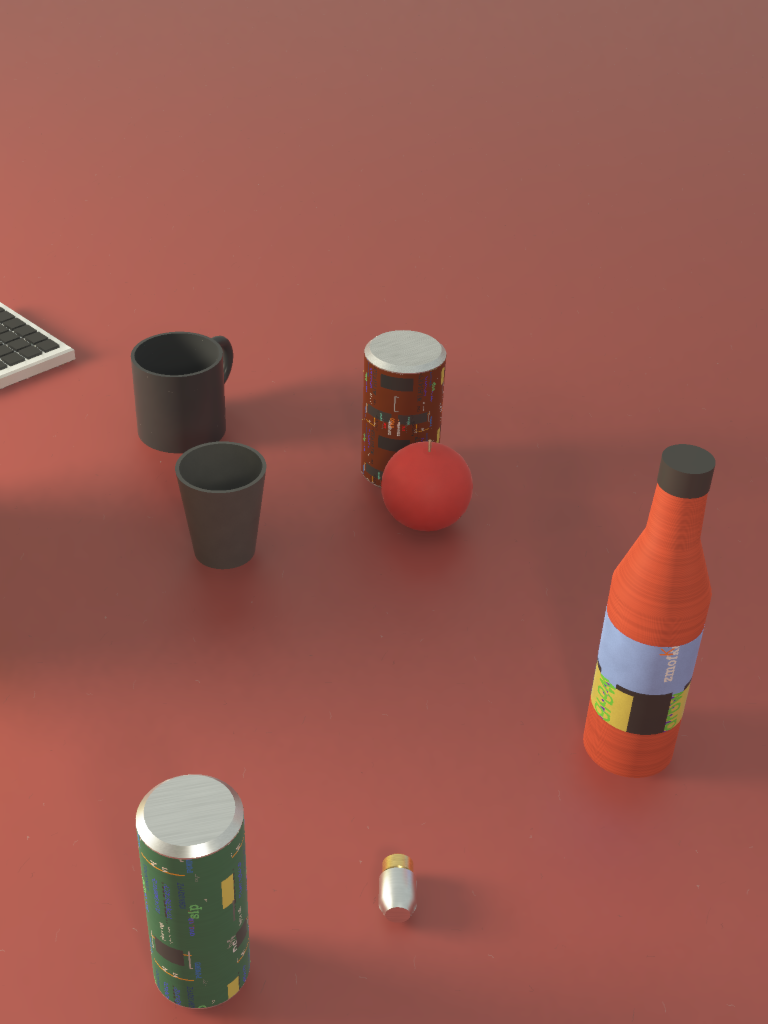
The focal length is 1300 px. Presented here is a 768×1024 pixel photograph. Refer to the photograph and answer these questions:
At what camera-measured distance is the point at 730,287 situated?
142.4 centimetres

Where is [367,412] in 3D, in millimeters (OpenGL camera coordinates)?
(-13, 81, -1062)

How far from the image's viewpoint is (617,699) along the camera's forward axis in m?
0.814

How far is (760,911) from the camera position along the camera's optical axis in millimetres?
766

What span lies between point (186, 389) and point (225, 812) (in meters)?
0.523

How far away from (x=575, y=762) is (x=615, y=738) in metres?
0.038

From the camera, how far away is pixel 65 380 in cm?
121.7

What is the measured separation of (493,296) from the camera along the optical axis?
4.548 feet

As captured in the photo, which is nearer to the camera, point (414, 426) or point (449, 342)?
point (414, 426)

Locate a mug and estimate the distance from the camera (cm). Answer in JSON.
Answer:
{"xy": [180, 399], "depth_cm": 109.5}

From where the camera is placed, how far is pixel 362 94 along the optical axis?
1.881m

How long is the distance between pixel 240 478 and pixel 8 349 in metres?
0.349

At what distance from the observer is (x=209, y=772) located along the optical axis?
32.96 inches

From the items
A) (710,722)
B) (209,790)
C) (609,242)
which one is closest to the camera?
(209,790)

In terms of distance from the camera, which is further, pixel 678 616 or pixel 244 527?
pixel 244 527

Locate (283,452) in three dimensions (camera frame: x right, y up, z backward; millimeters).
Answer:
(-88, 52, -1134)

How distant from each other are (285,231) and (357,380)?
0.340 m

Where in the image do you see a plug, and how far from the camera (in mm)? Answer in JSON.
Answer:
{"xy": [397, 888], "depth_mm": 743}

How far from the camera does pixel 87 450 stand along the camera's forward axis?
112.6 cm
